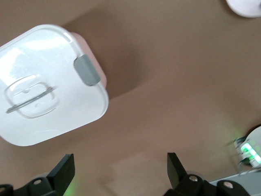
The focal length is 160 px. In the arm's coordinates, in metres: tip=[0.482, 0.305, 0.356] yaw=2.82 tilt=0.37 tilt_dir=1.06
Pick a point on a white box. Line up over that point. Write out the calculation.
White box: at (49, 102)
Spot straight below the gripper: (134, 64)
Gap right in the picture ≈ -0.202 m
Gap up in the picture ≈ -0.054 m
Picture right, in the arm's axes = (cos(yaw), sin(yaw)) = (cos(2.82), sin(2.82)) = (-0.949, 0.316)
Picture up, in the arm's axes = (-sin(yaw), cos(yaw)) = (-0.316, -0.949)
Move = gap right × picture right + gap up × picture up = -0.202 × (-0.949, 0.316) + (-0.054) × (-0.316, -0.949) = (0.209, -0.013) m
New position = tip + move = (0.482, 0.305) + (0.209, -0.013) = (0.691, 0.292) m
Distance to move = √(0.209² + (-0.013)²) = 0.209 m
Lined up to begin with (within 0.02 m)? 0.209 ≥ 0.02, so no
